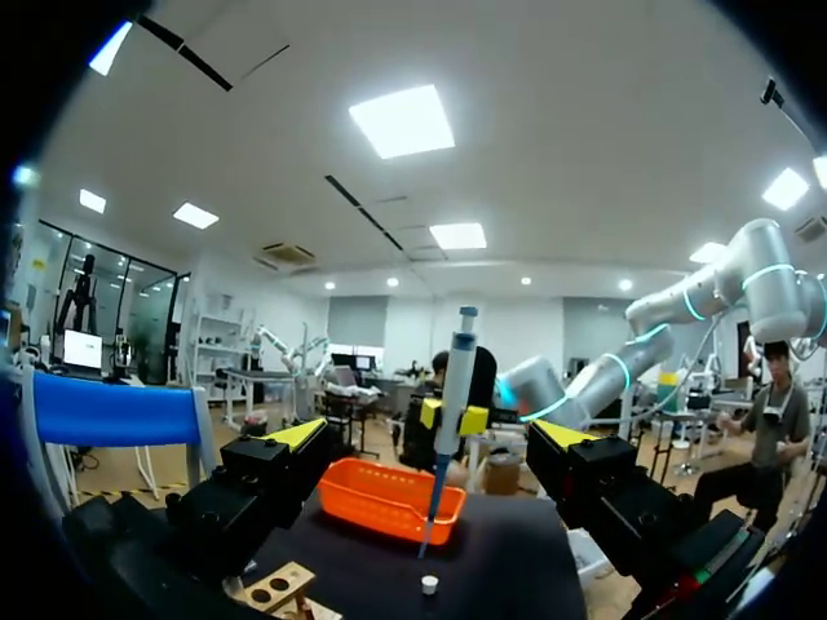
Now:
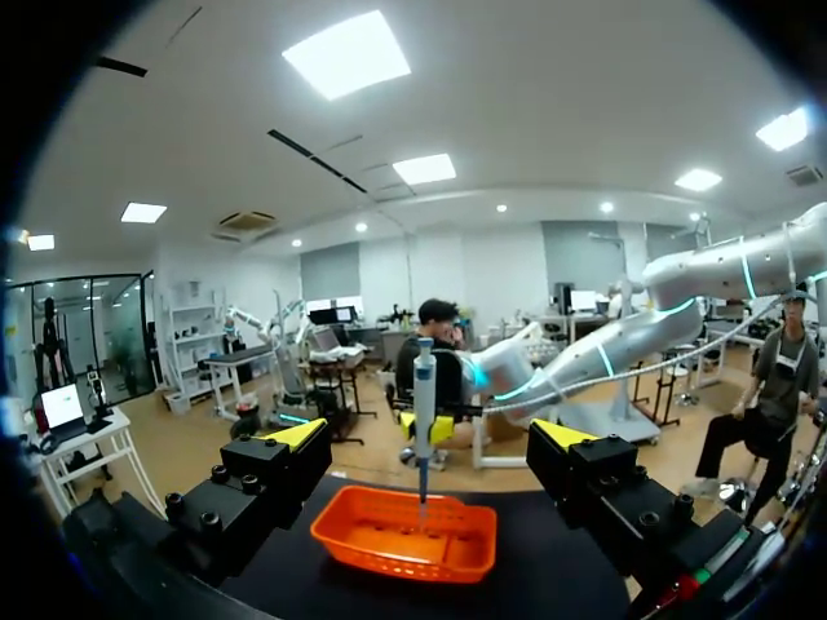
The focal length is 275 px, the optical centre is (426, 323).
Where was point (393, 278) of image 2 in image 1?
[416, 336]
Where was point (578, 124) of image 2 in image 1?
[598, 202]
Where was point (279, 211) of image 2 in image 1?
[320, 251]
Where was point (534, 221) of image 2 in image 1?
[556, 296]
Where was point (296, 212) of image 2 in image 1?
[335, 256]
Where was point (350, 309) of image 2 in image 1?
[370, 359]
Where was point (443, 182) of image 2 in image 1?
[474, 251]
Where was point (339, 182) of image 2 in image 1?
[379, 236]
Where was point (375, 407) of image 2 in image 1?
[379, 450]
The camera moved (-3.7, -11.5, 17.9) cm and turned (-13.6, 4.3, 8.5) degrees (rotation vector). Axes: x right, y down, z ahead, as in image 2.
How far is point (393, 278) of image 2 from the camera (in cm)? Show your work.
Match in image 1: (416, 336)
Lens distortion: small
Without the rotation = (416, 336) rotated by (13.6, -4.3, -8.5) degrees = (392, 273)
Disparity in y = 273 − 278 = -5 px, too small to triangulate
Depth by eye ≈ 541.7 cm
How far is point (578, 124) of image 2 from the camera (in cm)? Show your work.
Match in image 1: (598, 202)
Lens distortion: too large to triangulate
Depth by eye ≈ 165.4 cm
